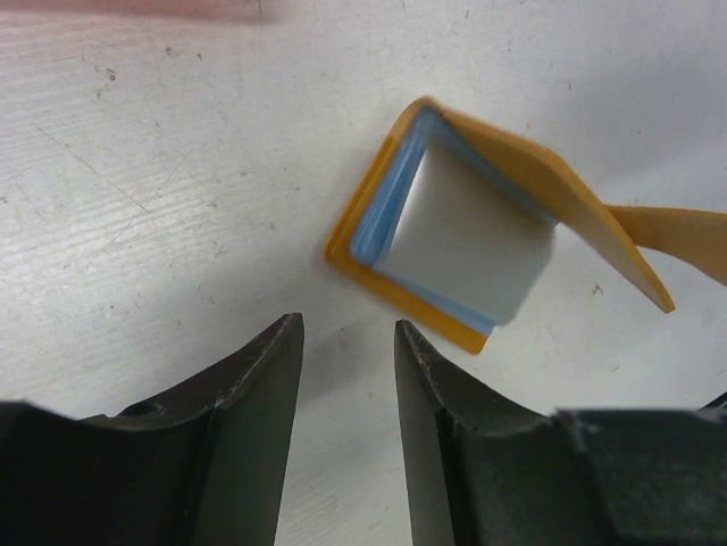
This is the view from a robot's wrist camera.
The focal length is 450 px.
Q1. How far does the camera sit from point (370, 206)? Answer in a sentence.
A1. Seen from the camera, point (370, 206) lies at a depth of 8.1 inches.

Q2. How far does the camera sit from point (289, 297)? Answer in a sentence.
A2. Seen from the camera, point (289, 297) lies at a depth of 7.7 inches.

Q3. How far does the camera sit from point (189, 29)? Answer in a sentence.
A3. Seen from the camera, point (189, 29) lies at a depth of 7.0 inches.

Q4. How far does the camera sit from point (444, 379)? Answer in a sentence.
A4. Seen from the camera, point (444, 379) lies at a depth of 3.6 inches.

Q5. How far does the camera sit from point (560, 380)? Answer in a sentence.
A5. Seen from the camera, point (560, 380) lies at a depth of 9.8 inches.

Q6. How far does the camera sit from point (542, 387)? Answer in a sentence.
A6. Seen from the camera, point (542, 387) lies at a depth of 9.6 inches.

